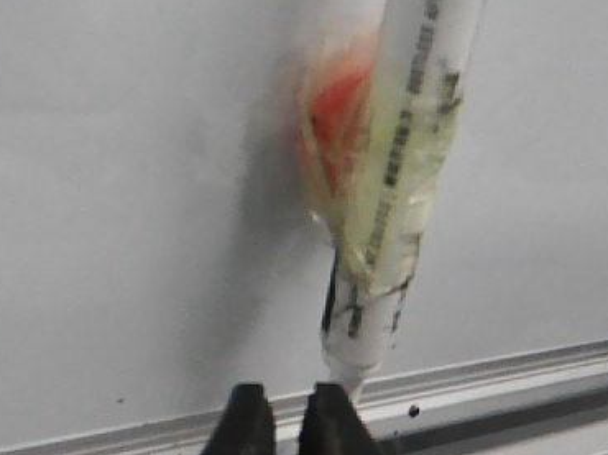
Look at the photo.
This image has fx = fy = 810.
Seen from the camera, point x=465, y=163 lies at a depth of 17.5 centimetres.
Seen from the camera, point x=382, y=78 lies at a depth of 12.8 centimetres.
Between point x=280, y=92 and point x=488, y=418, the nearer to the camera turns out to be point x=280, y=92.
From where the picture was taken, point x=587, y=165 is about 19.4 centimetres away.
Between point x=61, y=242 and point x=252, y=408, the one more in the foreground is point x=252, y=408.
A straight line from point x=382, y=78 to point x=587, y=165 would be 8.7 centimetres long.
